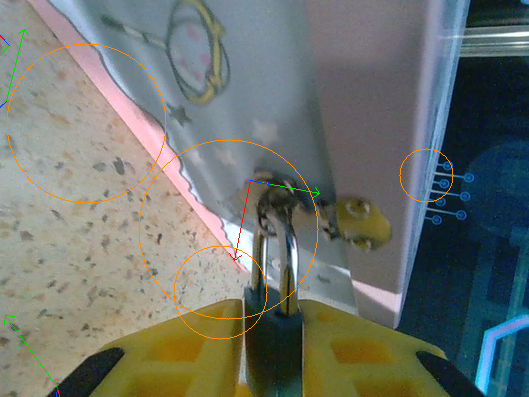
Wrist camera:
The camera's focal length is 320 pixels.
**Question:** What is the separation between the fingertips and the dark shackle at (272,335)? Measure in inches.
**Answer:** 0.7 inches

